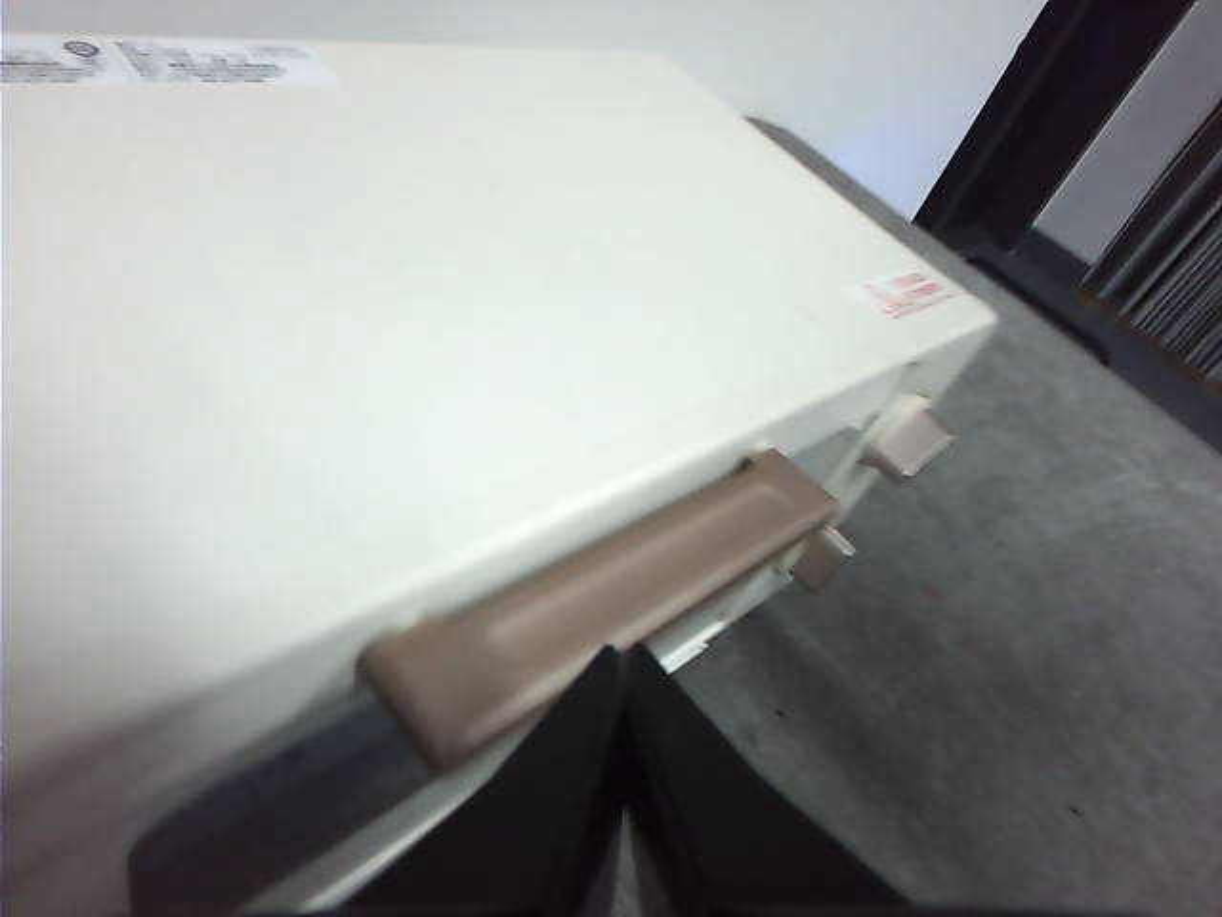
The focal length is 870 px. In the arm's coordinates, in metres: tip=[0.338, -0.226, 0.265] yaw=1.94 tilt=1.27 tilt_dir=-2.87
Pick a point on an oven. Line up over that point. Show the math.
Oven: pixel (419, 342)
Going straight down, the gripper lands at: (571, 796)
Error right in the image ~ -0.046 m
Error up in the image ~ 0.105 m
Image right, in the arm's axes = (cos(yaw), sin(yaw)) = (cos(1.94), sin(1.94)) = (-0.361, 0.933)
Image up, in the arm's axes = (-sin(yaw), cos(yaw)) = (-0.933, -0.361)
Move = error right * image right + error up * image up = -0.046 * (-0.361, 0.933) + 0.105 * (-0.933, -0.361) = (-0.081, -0.081) m
Goal = tip + move = (0.338, -0.226) + (-0.081, -0.081) = (0.257, -0.307) m
Distance to move = sqrt((-0.081)**2 + (-0.081)**2) = 0.115 m
Already lined up (within 0.02 m)? 0.115 >= 0.02, so no
